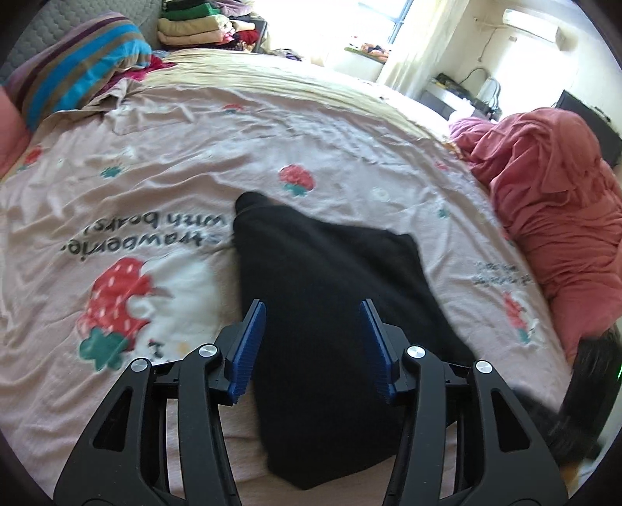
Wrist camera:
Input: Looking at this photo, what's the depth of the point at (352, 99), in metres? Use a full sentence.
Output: The range from the camera to the point at (352, 99) is 0.798 m.
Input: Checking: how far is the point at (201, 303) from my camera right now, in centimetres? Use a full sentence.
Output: Seen from the camera, the point at (201, 303) lies at a depth of 19.3 cm.
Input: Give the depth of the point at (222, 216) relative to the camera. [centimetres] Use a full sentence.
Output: From the lens, the point at (222, 216) is about 26.2 cm away.
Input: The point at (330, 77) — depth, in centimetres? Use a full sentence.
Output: Relative to the camera, the point at (330, 77) sits at a depth of 105.8 cm.
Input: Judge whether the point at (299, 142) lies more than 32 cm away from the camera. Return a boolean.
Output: True
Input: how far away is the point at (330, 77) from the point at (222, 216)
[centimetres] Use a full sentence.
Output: The estimated distance from the point at (330, 77) to the point at (222, 216) is 121.3 cm.
